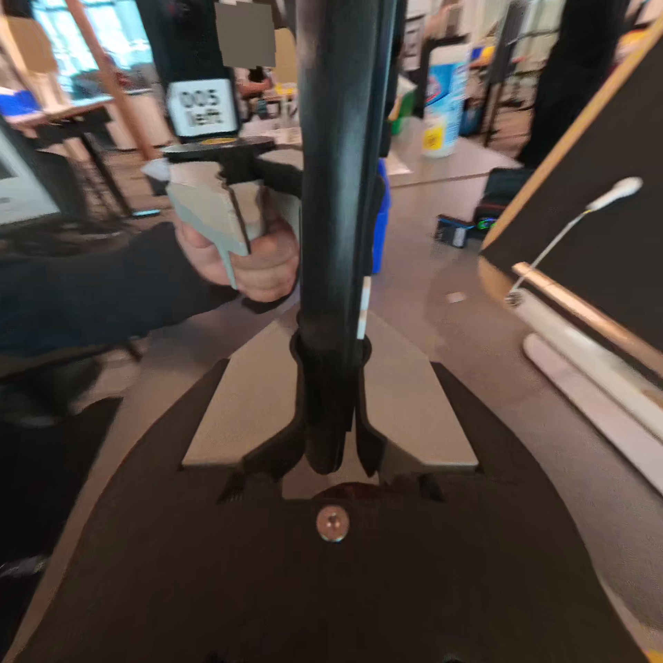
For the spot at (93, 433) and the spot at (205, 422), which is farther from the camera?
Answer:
spot at (93, 433)
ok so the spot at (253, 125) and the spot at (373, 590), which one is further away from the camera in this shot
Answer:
spot at (253, 125)
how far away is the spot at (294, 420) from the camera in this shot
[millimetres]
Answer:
73
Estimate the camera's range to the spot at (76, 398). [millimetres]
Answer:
1221
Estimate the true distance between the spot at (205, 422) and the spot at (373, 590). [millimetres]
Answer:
51
